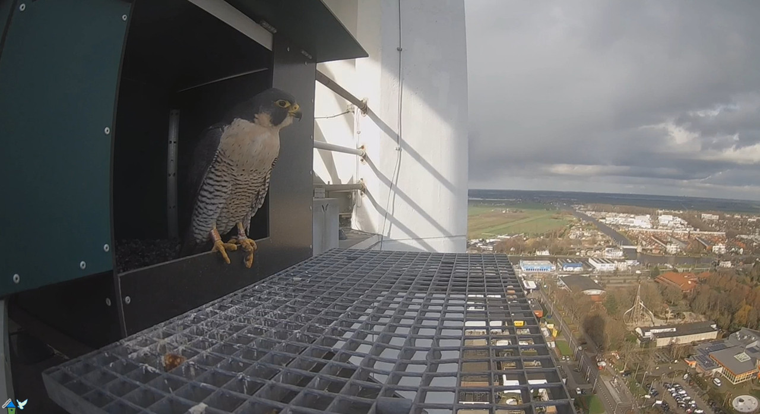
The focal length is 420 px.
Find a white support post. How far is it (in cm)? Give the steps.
Pixel: (173, 173)
Opposite edges: (171, 237), (173, 109)
Size in the image = sqrt((173 - 171)**2 + (237 - 109)**2) = 128 px
Physical size ~ 36.0 cm
Depth = focal length * physical size / size in the image = 420 * 36.0 / 128 = 118.1 cm
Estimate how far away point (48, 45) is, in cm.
59.4
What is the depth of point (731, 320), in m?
1.566
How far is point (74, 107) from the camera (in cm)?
62.3
